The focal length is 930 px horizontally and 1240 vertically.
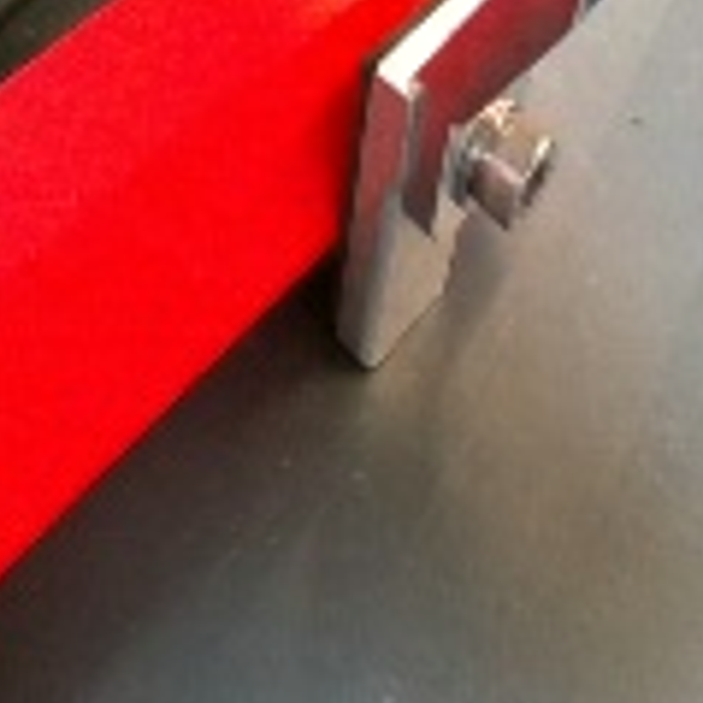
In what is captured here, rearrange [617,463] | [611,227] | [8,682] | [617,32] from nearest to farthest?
[8,682]
[617,463]
[611,227]
[617,32]

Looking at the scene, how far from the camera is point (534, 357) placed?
14.4 centimetres

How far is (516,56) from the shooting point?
120 mm

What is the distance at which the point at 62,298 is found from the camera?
0.097m

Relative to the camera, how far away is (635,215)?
6.32 inches

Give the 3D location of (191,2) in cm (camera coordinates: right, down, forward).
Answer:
(-2.0, -3.3, 11.5)

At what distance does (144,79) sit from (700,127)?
0.351 ft

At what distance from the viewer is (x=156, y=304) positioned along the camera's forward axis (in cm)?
10.9

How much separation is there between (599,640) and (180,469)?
57 millimetres

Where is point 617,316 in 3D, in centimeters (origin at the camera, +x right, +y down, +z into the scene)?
(4.0, -0.4, 15.0)

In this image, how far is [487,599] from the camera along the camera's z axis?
124mm

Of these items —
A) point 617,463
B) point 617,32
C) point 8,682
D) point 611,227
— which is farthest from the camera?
point 617,32

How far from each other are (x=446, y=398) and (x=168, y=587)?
4.6 centimetres

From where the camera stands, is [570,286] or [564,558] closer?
[564,558]

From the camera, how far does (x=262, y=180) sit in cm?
11.6

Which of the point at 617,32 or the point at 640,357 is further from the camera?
the point at 617,32

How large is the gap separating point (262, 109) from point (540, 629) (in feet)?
0.200

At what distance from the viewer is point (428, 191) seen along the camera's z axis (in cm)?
12.1

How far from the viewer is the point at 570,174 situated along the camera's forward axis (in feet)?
0.535

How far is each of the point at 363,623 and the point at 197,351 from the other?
3.4cm

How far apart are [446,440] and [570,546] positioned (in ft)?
0.064

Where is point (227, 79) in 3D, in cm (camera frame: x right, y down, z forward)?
(-1.5, -2.4, 10.8)
